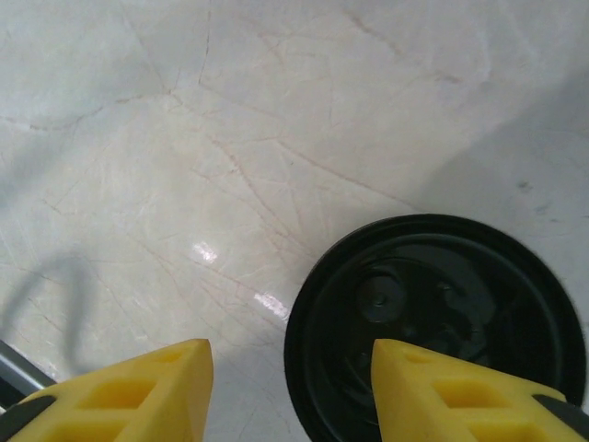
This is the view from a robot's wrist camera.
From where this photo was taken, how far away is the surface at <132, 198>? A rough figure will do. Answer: 16 centimeters.
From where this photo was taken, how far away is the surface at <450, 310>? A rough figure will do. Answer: 13 centimeters.
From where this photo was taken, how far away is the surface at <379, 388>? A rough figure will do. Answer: 9 centimeters.
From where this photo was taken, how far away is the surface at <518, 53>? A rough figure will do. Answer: 13 centimeters.
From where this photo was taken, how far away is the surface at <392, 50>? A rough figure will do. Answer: 13 centimeters.
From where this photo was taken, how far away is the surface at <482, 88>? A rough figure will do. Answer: 13 centimeters.
